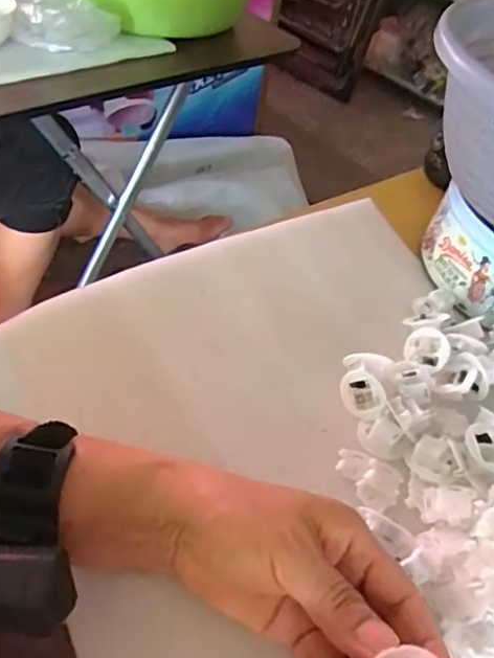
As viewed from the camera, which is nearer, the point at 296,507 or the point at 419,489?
the point at 296,507

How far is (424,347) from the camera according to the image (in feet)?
1.428

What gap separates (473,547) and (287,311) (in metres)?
0.205

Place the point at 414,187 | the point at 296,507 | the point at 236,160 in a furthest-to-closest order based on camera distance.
the point at 236,160 > the point at 414,187 > the point at 296,507

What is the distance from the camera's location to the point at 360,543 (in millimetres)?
283

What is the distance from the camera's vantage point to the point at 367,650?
0.251 meters

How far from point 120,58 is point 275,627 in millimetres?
751

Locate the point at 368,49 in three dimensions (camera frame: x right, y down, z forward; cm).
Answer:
(45.8, -105.7, 222.8)

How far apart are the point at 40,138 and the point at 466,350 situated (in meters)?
0.687

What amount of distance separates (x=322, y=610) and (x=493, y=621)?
0.345ft

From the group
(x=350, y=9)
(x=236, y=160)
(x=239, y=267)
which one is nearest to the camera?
(x=239, y=267)

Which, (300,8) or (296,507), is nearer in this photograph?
(296,507)

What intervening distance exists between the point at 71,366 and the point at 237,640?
19.7 centimetres

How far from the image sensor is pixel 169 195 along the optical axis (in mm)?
1440

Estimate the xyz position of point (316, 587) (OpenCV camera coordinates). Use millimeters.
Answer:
(29, 110, 261)

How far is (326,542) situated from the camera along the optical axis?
282 millimetres

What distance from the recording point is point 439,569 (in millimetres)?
328

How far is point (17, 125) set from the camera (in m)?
0.799

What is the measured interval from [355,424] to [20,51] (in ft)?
2.239

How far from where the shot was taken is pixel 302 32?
7.138 ft

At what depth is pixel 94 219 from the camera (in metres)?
1.276

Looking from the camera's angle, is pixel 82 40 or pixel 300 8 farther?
pixel 300 8

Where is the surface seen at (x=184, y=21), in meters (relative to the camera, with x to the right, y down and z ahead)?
(-0.098, -0.481, 0.899)
